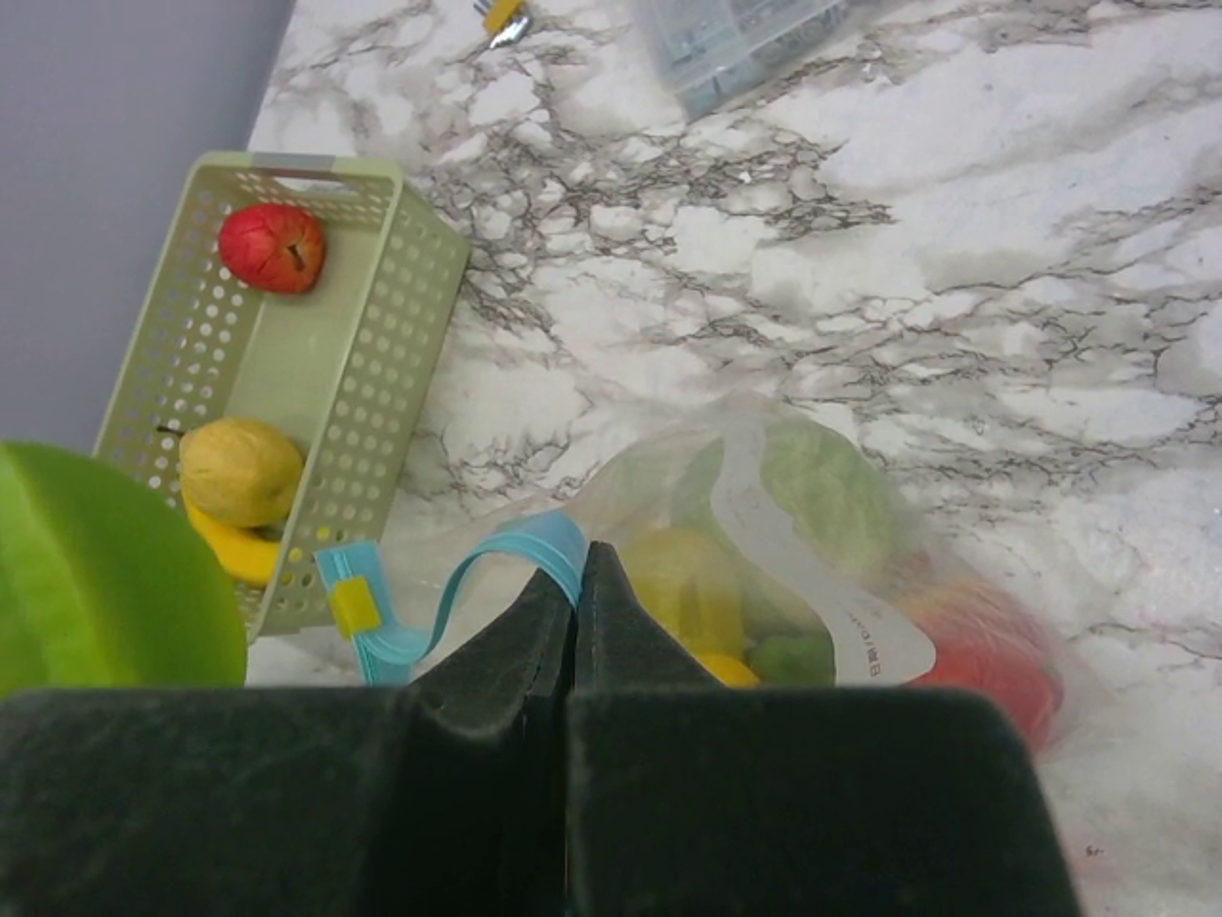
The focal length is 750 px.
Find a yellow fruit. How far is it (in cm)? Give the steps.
Position in the image: (239, 472)
Edge pixels: (241, 419), (241, 528)
Size in the image = 528 - 419 = 109 px
True size ~ 7.2 cm
Depth = focal length * true size / size in the image = 750 * 7.2 / 109 = 49.5 cm
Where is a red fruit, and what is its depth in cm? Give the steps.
Position in the image: (270, 243)
Edge pixels: (218, 248), (323, 248)
Size in the image = 323 - 218 = 105 px
True size ~ 7.0 cm
Depth = focal length * true size / size in the image = 750 * 7.0 / 105 = 50.0 cm
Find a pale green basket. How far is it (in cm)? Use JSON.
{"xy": [302, 381], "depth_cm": 55.2}
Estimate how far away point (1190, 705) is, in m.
0.30
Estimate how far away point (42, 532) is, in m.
0.16
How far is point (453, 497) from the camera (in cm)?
47.6
